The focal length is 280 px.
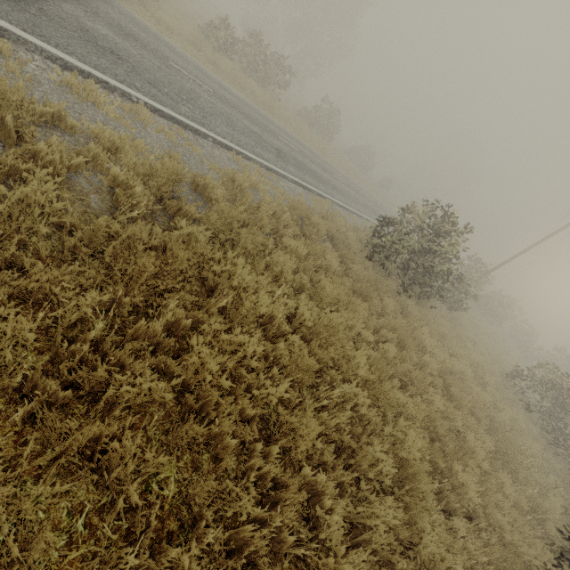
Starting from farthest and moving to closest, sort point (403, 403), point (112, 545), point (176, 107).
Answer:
point (176, 107) > point (403, 403) > point (112, 545)

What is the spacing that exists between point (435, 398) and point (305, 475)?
15.5 ft

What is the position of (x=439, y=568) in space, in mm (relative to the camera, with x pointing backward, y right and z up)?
(-3354, 1818, -3338)

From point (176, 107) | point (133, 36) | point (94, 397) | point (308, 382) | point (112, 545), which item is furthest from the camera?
point (133, 36)

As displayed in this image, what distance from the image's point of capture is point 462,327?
1559 centimetres

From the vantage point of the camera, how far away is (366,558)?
121 inches

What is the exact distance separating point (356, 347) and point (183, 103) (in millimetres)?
7860

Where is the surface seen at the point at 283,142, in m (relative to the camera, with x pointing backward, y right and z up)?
(-13.88, -0.07, 6.92)

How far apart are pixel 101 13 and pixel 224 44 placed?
12492mm

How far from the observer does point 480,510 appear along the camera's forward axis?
517 cm

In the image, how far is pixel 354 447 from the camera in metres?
3.85

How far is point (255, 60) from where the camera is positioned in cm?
1995

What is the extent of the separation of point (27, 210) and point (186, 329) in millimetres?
1971

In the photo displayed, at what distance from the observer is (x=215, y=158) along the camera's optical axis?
7.51m

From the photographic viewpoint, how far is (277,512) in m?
2.65

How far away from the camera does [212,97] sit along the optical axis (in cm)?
1009

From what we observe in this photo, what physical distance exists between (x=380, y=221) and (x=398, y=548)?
9.82m

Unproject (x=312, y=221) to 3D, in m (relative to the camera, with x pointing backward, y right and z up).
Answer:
(-8.20, 0.78, 1.83)

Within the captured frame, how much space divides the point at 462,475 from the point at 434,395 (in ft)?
6.11

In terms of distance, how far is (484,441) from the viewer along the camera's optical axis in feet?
24.3

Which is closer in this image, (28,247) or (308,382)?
(28,247)

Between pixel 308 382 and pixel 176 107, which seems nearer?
pixel 308 382

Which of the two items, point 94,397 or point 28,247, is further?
point 28,247
